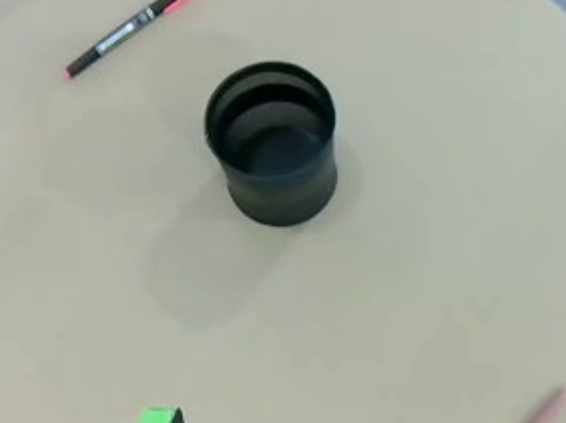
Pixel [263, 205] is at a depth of 49.8 cm.
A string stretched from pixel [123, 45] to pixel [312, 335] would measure 28.9 cm.
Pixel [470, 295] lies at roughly 50.5 cm from the camera.
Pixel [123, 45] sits 59.6 cm from the camera.
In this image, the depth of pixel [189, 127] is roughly 56.6 cm.
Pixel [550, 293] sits 50.0 cm from the camera.
